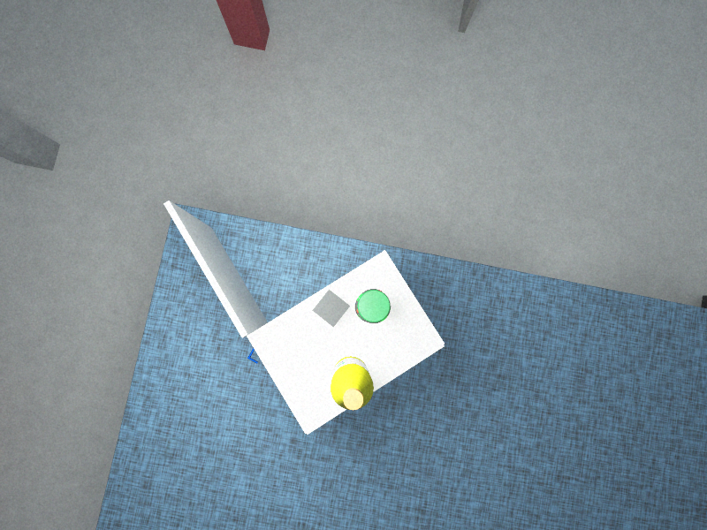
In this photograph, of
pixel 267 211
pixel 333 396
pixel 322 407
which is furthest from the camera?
pixel 267 211

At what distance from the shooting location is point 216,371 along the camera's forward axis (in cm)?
133.5

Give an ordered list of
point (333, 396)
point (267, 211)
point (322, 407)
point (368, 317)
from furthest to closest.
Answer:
point (267, 211), point (322, 407), point (368, 317), point (333, 396)

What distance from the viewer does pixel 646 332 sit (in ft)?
4.499

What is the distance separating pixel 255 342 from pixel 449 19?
6.356 ft

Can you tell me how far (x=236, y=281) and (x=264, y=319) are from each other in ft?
0.487

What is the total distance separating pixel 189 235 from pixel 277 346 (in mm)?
311

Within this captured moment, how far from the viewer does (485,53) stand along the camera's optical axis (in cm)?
222.7

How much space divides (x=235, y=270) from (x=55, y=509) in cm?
151.5

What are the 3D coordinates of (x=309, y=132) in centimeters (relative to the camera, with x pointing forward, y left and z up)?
(217.0, 20.2, 61.1)

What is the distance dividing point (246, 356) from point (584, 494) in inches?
40.63

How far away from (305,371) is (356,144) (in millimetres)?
1409

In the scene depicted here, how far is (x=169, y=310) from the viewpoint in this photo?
1.350 metres

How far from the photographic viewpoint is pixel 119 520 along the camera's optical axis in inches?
50.75

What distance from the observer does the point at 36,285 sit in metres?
2.073

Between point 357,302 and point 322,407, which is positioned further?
point 322,407

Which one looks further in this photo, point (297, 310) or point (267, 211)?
point (267, 211)

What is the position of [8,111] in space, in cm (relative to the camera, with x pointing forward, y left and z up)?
(215.1, 158.2, 70.3)

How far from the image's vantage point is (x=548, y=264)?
2.130 meters

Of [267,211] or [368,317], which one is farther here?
[267,211]

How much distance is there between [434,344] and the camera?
1016mm

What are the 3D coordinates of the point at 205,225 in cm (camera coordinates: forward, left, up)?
(129.3, 40.8, 10.8)

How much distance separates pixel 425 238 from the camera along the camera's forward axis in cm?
213.1
